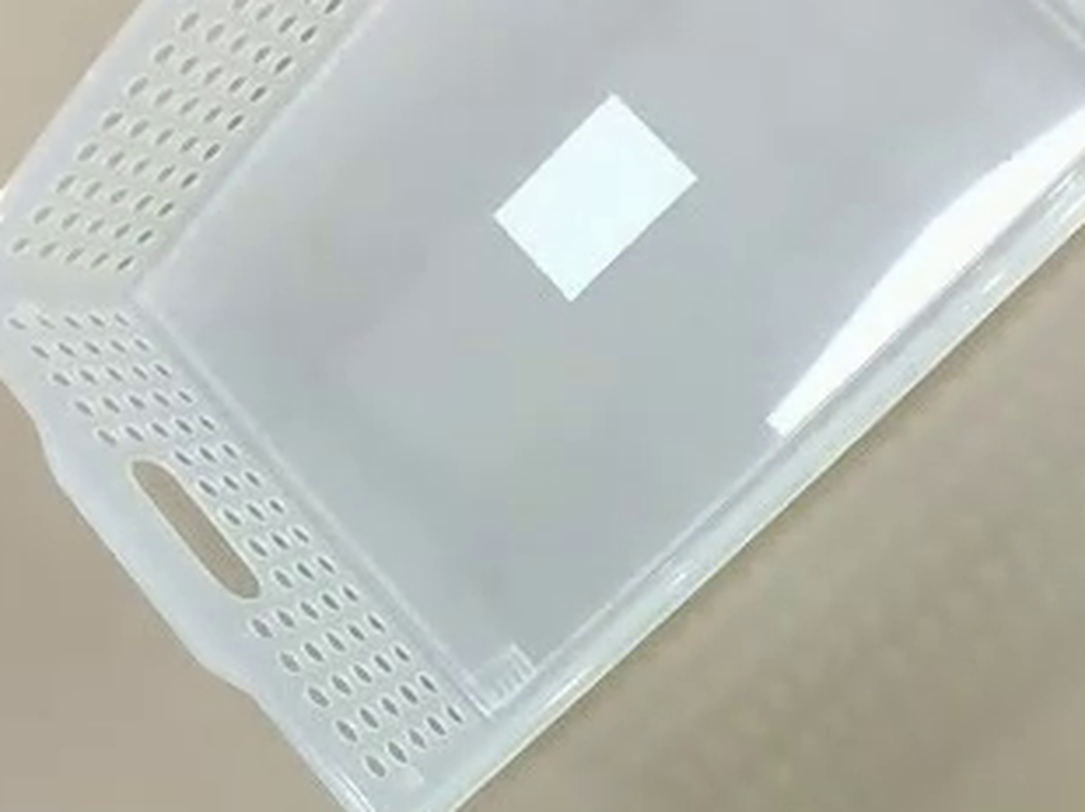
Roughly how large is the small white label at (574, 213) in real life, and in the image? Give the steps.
Actual span ≈ 5.1 cm
Opposite edges: (529, 259), (655, 133)
Span in the image = √((655 − 529)² + (259 − 133)²) = 178 px
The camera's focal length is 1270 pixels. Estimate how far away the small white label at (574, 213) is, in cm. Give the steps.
Depth = focal length × actual span ÷ span in the image = 1270 × 5.1 ÷ 178 = 36.4 cm
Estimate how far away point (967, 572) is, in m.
0.33
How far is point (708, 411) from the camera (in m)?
0.34
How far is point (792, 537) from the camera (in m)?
0.34
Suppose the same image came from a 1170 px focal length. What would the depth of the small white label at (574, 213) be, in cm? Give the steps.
Depth = focal length × actual span ÷ span in the image = 1170 × 5.1 ÷ 178 = 33.5 cm
